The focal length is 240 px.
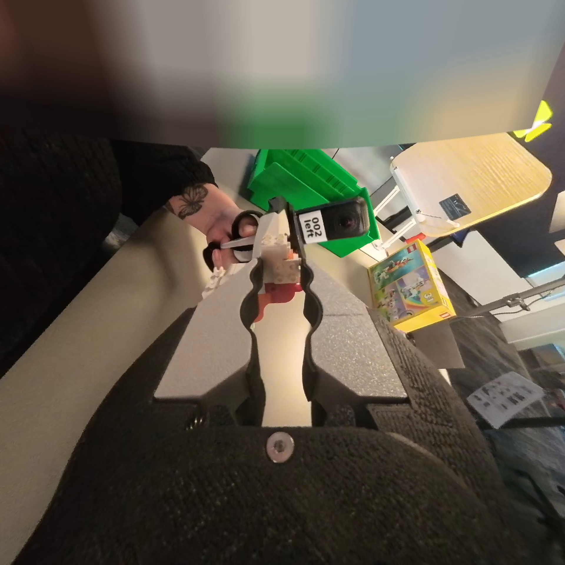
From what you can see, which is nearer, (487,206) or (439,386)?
(439,386)

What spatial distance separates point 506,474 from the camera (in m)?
2.045

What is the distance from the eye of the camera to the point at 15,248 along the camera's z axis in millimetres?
169

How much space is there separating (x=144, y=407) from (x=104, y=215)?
266 mm

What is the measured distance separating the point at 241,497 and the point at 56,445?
0.790 ft

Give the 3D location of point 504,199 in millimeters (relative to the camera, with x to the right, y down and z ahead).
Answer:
(466, -174, 498)

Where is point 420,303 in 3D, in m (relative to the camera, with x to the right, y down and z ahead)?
(0.276, 0.042, 0.475)

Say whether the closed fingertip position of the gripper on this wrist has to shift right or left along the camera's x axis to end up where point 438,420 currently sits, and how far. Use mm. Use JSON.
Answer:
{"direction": "right", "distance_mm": 39}

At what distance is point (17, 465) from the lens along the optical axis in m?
0.172

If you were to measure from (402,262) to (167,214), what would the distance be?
0.503 m

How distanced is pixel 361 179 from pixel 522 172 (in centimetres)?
274.5

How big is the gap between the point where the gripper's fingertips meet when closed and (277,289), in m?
0.018

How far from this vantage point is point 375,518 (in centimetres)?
4.1

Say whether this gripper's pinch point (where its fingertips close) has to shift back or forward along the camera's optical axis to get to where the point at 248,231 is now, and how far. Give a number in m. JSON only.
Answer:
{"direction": "forward", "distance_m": 0.074}

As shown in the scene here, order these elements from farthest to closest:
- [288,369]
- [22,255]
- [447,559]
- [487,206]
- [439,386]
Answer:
[487,206]
[288,369]
[22,255]
[439,386]
[447,559]

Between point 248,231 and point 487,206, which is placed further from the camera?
point 487,206

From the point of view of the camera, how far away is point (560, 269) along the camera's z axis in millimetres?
3541

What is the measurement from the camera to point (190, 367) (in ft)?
0.236

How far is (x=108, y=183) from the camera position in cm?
24.9

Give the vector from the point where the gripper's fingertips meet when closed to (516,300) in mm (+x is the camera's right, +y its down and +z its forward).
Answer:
(655, 64, 511)

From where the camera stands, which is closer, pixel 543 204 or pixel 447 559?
pixel 447 559

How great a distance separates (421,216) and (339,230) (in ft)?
1.379

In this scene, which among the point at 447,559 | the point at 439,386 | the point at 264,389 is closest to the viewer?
the point at 447,559

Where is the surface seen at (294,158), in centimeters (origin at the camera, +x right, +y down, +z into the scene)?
(3.0, -31.3, 59.9)

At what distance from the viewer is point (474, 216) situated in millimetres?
521

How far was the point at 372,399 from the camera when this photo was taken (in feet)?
0.207

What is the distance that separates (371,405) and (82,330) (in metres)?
0.277
